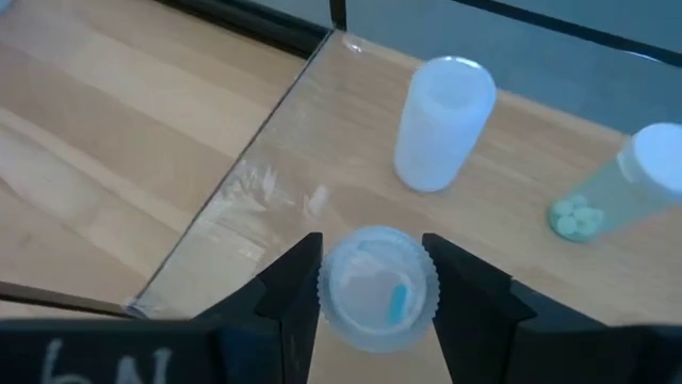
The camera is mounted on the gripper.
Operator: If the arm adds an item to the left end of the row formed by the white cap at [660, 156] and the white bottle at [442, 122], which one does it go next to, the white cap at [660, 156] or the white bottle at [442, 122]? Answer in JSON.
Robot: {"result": "the white bottle"}
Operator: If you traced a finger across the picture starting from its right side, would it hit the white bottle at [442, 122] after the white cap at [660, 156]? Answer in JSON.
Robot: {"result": "yes"}
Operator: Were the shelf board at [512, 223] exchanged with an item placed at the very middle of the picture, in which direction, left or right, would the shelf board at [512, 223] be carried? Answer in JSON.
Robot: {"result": "left"}
